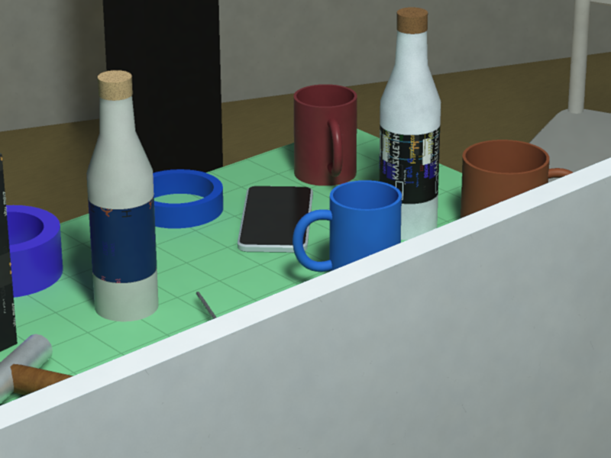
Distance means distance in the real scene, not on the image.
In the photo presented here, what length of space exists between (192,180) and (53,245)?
237 mm

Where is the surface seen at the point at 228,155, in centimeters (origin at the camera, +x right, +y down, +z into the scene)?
(-17.9, -17.2, 434.7)

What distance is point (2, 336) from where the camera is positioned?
1674 mm

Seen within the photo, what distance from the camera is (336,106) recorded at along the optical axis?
196.4cm

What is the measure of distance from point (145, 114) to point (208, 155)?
0.185 metres

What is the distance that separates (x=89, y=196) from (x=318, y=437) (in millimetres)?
585

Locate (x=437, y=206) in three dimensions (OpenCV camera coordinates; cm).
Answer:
(13.3, -2.3, 188.8)

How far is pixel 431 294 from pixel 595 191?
0.519ft

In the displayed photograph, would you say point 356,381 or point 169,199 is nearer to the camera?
point 356,381

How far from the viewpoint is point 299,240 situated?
5.764ft

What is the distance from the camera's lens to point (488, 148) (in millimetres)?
1904

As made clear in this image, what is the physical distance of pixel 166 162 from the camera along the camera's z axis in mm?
3605

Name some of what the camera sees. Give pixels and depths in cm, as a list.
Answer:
- bottle (121,209): 167.9 cm

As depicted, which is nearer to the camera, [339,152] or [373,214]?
[373,214]

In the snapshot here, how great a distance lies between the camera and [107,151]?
5.470ft

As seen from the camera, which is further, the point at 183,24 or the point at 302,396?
the point at 183,24

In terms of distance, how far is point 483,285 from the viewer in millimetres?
1228

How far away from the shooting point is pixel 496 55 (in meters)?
4.846
